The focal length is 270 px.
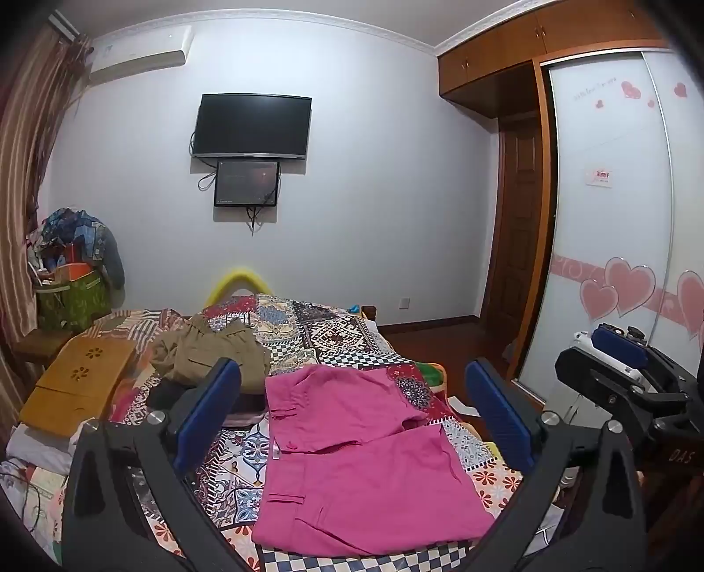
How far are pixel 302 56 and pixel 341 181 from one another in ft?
3.295

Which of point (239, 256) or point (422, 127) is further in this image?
point (422, 127)

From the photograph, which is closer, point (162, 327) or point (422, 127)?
point (162, 327)

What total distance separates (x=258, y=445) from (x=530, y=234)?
2.254 metres

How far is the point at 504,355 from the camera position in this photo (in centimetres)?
178.8

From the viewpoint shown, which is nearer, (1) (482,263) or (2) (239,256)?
(2) (239,256)

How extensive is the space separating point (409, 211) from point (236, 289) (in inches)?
53.61

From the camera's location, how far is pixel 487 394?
0.293 ft

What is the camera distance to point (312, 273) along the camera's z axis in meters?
1.838

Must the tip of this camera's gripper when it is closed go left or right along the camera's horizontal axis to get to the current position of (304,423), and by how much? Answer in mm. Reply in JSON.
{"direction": "left", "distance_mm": 86}

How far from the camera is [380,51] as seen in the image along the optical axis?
152.1 centimetres

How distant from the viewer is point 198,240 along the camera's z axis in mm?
1500

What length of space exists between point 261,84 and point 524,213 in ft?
7.265

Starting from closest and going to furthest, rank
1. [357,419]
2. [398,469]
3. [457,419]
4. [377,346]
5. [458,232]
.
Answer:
[398,469], [357,419], [457,419], [377,346], [458,232]

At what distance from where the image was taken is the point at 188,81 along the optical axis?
1152mm

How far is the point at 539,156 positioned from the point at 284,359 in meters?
2.286

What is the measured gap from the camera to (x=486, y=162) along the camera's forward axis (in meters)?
2.130

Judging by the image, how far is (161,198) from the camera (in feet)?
4.371

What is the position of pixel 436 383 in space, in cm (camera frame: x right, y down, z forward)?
(22.1, 26.4, 66.3)

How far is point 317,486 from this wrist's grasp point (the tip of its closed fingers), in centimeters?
27.6

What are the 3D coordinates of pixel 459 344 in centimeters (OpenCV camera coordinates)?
(86.2, 49.4, 203.6)

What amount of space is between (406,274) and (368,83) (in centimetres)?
152.1

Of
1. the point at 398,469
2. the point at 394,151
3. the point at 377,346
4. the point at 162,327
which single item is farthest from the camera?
the point at 394,151

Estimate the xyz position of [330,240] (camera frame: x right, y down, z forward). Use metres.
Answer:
(-0.155, -0.297, 1.817)

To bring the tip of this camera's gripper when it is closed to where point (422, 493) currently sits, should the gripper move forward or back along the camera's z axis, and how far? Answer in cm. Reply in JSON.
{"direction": "forward", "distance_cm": 14.6}

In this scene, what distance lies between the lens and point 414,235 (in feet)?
6.699

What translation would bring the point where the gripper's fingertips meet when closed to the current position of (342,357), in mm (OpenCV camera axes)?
(-29, 161, 573)
